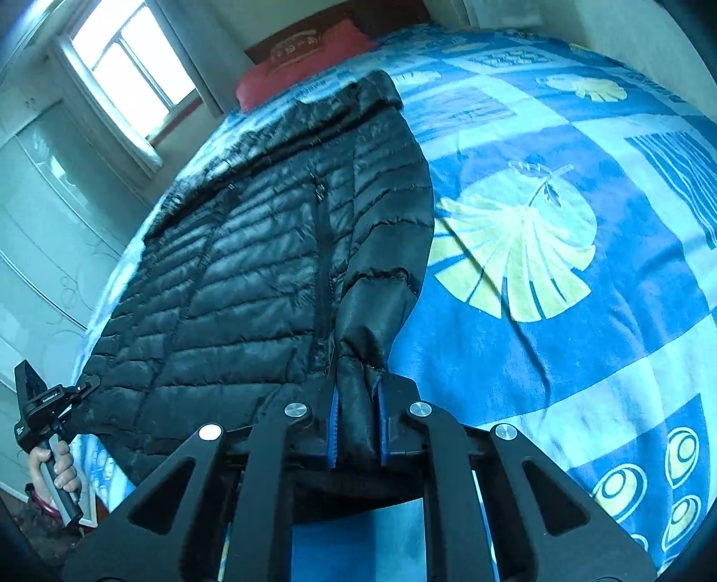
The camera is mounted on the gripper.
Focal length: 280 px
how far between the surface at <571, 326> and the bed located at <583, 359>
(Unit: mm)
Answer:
20
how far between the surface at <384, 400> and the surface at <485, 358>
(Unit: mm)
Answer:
73
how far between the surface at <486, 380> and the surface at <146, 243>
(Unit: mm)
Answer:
611
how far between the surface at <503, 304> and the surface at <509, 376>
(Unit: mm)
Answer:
43
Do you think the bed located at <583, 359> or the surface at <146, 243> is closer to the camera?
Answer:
bed located at <583, 359>
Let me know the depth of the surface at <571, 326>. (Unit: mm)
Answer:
116
